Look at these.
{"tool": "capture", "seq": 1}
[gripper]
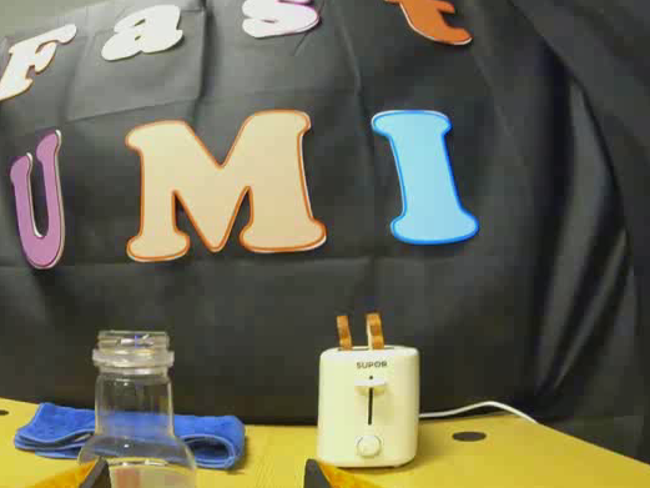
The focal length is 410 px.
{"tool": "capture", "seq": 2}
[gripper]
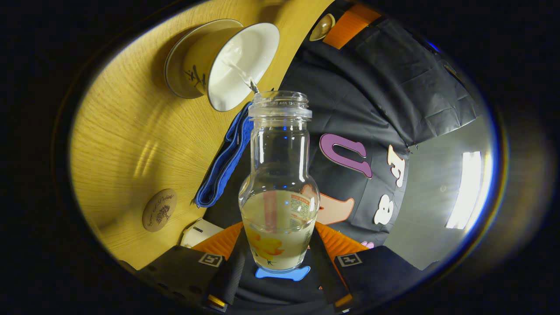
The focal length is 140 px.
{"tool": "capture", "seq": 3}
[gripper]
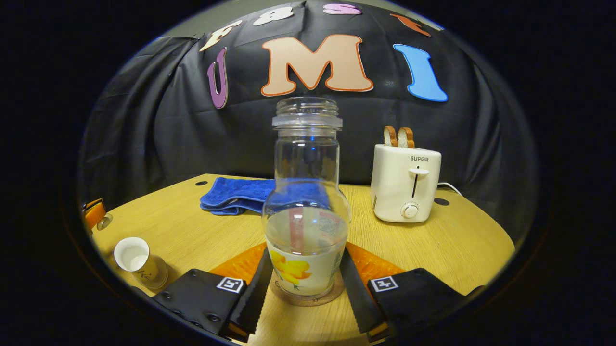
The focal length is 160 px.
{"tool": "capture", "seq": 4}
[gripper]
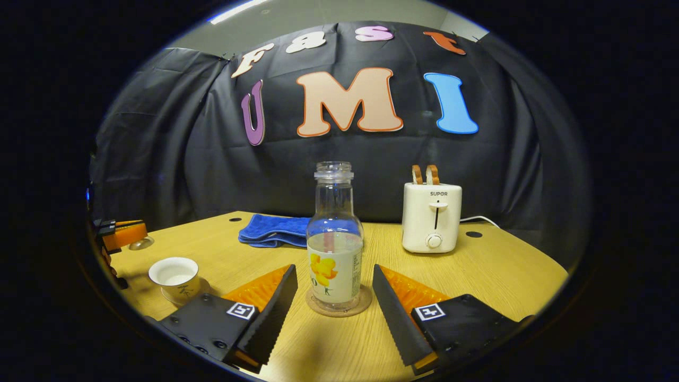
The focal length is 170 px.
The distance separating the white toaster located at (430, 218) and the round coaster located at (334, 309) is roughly 24.3 cm.
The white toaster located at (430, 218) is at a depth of 28.7 cm.
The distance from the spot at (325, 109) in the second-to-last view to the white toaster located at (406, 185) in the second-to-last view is 22.4 cm.
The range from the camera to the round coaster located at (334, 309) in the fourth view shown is 15.8 cm.
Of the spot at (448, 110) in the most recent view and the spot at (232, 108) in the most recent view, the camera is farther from the spot at (232, 108) in the most recent view.
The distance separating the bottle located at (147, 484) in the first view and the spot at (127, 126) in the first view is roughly 82.5 cm.
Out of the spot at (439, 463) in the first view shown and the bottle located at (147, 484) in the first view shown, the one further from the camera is the spot at (439, 463) in the first view shown.
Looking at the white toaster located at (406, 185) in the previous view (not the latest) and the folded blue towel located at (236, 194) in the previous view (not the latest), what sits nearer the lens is the white toaster.
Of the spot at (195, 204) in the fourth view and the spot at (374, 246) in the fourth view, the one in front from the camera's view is the spot at (374, 246) in the fourth view.
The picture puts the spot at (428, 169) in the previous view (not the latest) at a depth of 20.5 cm.
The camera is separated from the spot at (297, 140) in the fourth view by 55.7 cm.
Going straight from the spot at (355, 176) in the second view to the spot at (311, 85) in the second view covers 52.0 cm.
